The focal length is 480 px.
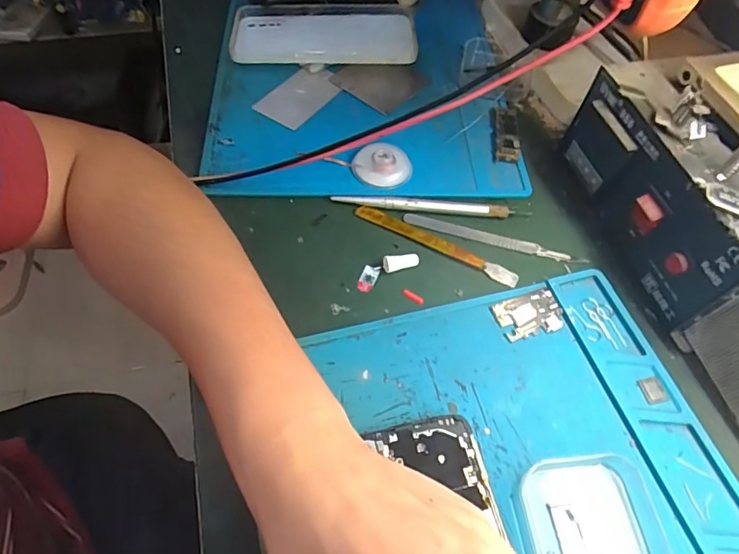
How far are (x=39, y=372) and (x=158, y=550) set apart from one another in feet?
2.920

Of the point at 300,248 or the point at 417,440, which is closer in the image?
the point at 417,440

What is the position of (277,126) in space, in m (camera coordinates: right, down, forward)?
(-0.074, -0.121, 0.389)

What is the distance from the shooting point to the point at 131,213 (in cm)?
25.2

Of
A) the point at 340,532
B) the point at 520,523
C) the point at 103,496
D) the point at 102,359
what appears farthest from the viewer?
the point at 102,359

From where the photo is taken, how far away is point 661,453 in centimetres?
26.7

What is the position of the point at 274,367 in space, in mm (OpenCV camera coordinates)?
(-42, 40, 216)

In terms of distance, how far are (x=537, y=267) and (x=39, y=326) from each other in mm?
1165

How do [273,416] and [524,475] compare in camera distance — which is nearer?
[273,416]

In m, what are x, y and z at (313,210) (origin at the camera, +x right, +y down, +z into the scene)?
(-0.041, -0.048, 0.348)

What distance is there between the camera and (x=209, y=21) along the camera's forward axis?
0.547 metres

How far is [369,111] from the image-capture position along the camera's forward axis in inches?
16.02

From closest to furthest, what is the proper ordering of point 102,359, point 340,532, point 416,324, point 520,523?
point 340,532, point 520,523, point 416,324, point 102,359

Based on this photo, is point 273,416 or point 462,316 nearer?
point 273,416

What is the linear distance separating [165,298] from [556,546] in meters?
0.229

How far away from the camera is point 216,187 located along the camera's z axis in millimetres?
344

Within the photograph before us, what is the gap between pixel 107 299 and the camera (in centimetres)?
113.5

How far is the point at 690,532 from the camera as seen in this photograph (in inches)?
9.73

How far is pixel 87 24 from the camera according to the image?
0.828m

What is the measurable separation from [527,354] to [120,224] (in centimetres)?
24.3

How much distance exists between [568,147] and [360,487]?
0.938 feet

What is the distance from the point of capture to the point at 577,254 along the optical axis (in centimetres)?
34.1
